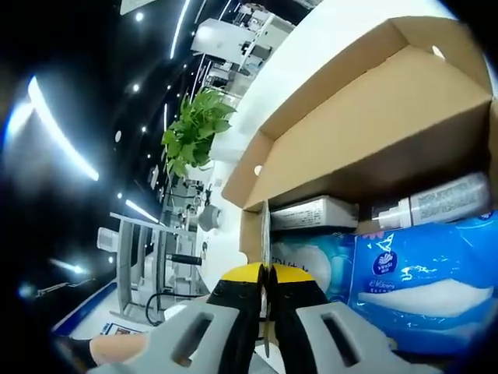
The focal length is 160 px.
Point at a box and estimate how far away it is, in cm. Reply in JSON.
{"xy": [322, 210], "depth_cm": 13.6}
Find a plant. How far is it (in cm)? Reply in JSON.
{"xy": [187, 139], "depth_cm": 51.8}
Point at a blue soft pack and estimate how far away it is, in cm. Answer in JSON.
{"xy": [322, 255], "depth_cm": 13.2}
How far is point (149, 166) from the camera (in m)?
4.16
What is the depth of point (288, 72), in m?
0.42
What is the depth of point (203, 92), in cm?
48.8
